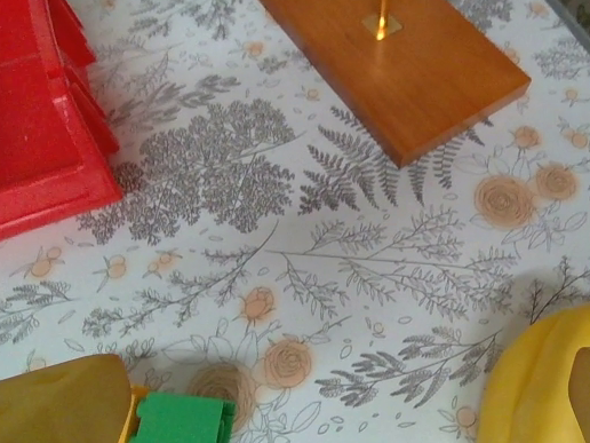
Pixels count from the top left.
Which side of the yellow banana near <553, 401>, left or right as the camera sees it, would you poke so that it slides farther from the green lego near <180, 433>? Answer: left
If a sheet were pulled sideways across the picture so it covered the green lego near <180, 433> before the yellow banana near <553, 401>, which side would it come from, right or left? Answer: left
